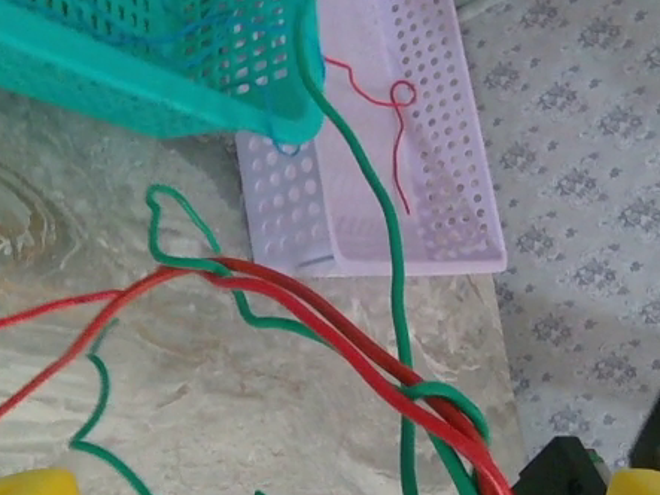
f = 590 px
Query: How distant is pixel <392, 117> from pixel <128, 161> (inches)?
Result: 13
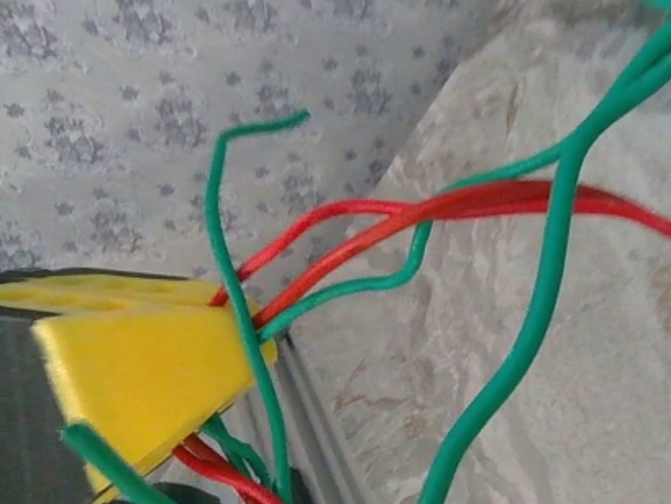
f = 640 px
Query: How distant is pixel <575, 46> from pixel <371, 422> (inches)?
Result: 12
